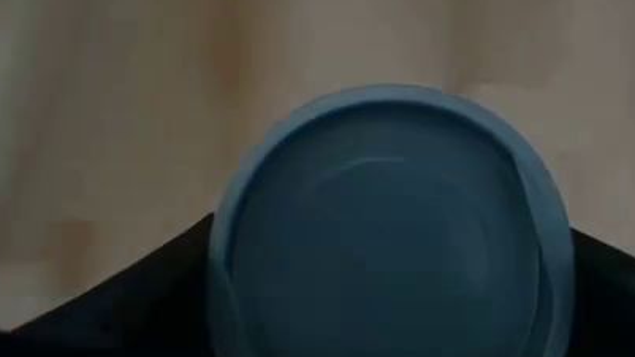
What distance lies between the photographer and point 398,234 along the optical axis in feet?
0.296

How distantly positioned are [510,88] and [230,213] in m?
0.213

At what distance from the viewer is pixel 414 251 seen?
0.090 meters

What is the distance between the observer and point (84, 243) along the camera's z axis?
271 millimetres

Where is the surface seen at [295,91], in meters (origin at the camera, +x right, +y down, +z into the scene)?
(-0.011, -0.045, 0.264)

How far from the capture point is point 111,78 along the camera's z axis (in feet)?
0.872

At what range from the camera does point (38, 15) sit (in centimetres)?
26.5

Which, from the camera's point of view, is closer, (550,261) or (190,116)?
(550,261)

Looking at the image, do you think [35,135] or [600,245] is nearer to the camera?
[600,245]

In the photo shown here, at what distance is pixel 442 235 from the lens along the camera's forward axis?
90 mm

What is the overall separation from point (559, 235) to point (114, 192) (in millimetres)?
235

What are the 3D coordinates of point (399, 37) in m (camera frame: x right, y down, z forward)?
(0.043, -0.073, 0.261)

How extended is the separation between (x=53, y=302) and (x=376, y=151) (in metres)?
0.242

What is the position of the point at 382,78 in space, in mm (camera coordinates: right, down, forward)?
(34, -52, 262)

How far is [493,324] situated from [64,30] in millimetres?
259

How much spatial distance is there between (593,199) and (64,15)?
29.1cm

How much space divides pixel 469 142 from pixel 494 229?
0.016 metres

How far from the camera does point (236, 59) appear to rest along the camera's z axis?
0.865 ft

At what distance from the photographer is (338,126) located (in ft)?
0.303

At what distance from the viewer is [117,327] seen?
0.206 feet

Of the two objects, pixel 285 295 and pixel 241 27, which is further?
pixel 241 27
